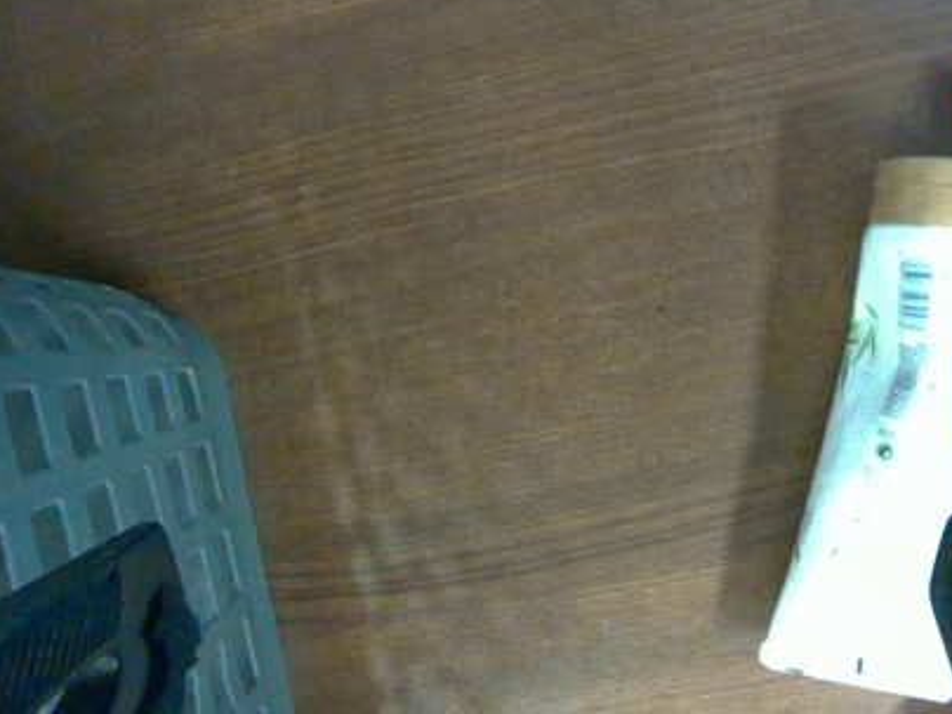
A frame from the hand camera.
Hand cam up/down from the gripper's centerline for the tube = Down.
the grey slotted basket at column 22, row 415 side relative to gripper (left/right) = Left.
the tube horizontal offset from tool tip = Right by 119 millimeters.
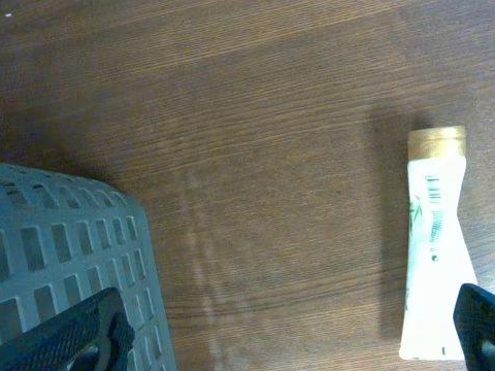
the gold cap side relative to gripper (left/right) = Right.
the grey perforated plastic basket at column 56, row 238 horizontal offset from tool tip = Left by 152 millimeters.
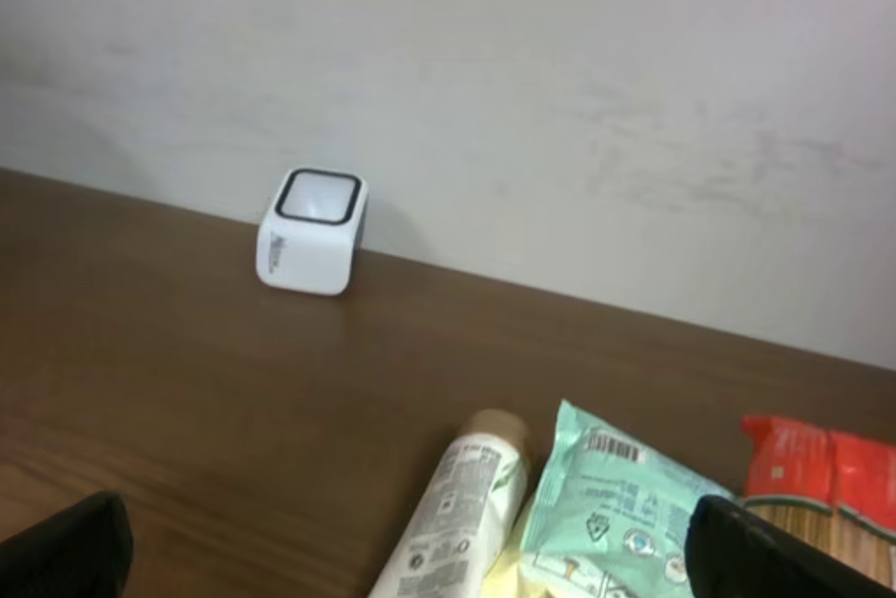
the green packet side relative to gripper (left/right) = Right.
